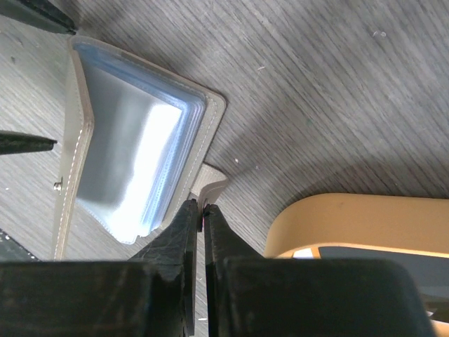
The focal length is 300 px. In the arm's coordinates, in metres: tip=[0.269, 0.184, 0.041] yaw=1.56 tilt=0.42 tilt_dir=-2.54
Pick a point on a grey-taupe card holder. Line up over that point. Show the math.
Grey-taupe card holder: at (144, 116)
Spot straight below the gripper: (215, 177)
Gap right in the picture ≈ -0.029 m
Gap up in the picture ≈ 0.043 m
Picture right, in the arm's axes = (cos(yaw), sin(yaw)) = (cos(1.56), sin(1.56)) = (0.011, 1.000)
Picture up, in the arm's axes = (-sin(yaw), cos(yaw)) = (-1.000, 0.011)
Move = gap right × picture right + gap up × picture up = -0.029 × (0.011, 1.000) + 0.043 × (-1.000, 0.011) = (-0.043, -0.029) m
Target = tip + move = (0.269, 0.184) + (-0.043, -0.029) = (0.226, 0.155) m
Distance to move = √((-0.043)² + (-0.029)²) = 0.052 m
Lined up to begin with (within 0.02 m)? 0.052 ≥ 0.02, so no
